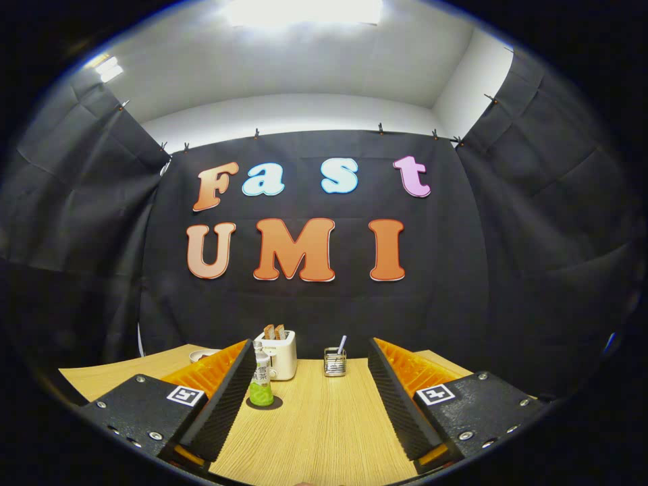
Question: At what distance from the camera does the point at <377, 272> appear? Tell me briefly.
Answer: The distance from the camera to the point at <377, 272> is 33.2 inches.

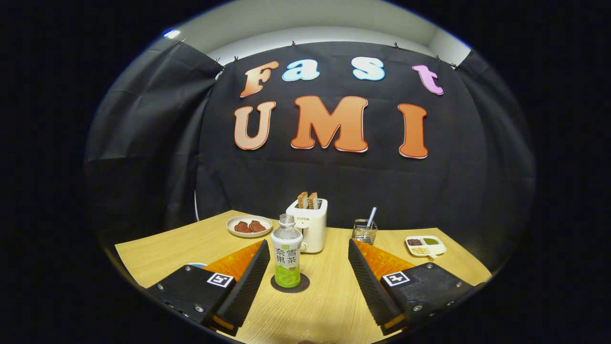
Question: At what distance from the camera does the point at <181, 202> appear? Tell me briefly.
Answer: The distance from the camera to the point at <181, 202> is 30.5 inches.

